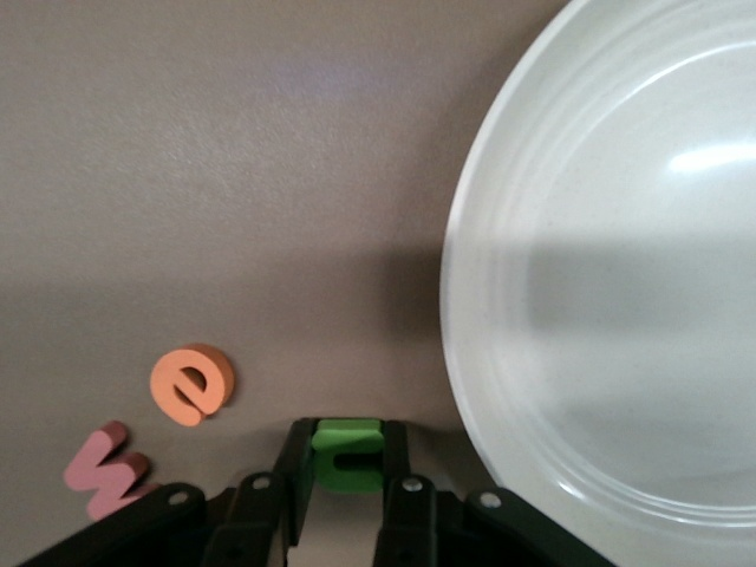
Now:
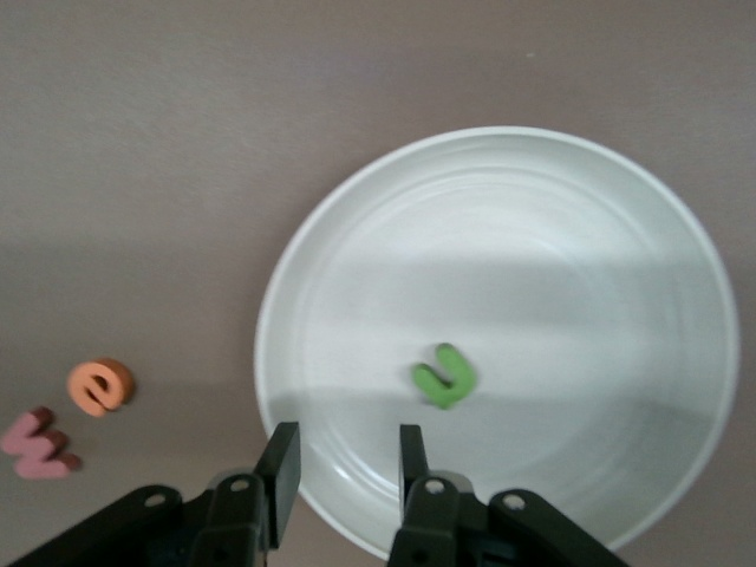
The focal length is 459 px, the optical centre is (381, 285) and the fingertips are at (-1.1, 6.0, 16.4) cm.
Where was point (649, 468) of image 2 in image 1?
out of view
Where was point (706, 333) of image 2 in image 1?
out of view
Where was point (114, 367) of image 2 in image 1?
[212, 354]
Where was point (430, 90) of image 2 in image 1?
out of view
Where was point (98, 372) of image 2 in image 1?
[191, 362]
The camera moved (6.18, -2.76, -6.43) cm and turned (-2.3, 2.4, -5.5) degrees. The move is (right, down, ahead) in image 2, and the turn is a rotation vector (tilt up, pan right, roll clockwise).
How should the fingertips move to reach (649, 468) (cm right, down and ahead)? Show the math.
Match in image 1: out of view, so can't triangulate
Depth ≈ 20.5 cm
Right of the camera ≈ 12.1 cm
Down from the camera ≈ 8.3 cm
Offset = (right, down, depth) - fingertips = (12.1, 8.3, 20.5) - (-1.1, 6.0, 16.4) = (13.2, 2.3, 4.1) cm
Would closing now pinch that exact spot? no
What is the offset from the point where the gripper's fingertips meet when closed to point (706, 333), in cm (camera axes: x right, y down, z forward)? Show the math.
Match in image 1: out of view, so can't triangulate
Depth ≈ 19.1 cm
Right of the camera ≈ 13.8 cm
Down from the camera ≈ 2.0 cm
Offset = (right, down, depth) - fingertips = (13.8, 2.0, 19.1) - (-1.1, 6.0, 16.4) = (14.9, -4.0, 2.7) cm
Would closing now pinch that exact spot? no
